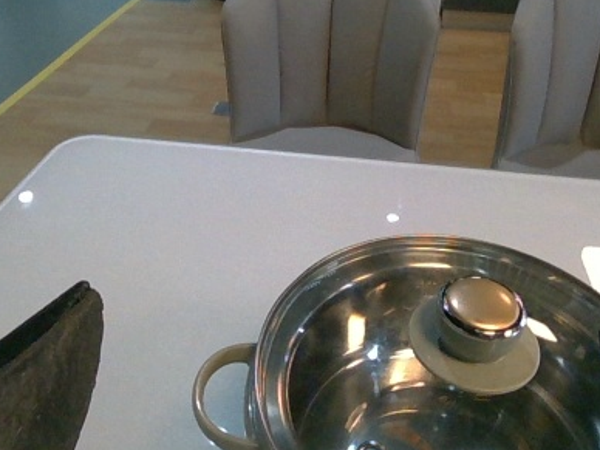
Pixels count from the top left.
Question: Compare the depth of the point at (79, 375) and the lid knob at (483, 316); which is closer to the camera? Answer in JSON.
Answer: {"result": "point at (79, 375)"}

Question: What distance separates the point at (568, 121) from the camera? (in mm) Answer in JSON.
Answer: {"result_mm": 1430}

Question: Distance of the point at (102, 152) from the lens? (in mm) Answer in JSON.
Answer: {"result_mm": 838}

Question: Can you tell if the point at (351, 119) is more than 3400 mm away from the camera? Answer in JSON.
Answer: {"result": false}

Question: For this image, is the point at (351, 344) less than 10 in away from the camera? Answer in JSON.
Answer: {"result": false}

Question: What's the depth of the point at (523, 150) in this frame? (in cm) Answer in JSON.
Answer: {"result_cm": 141.8}

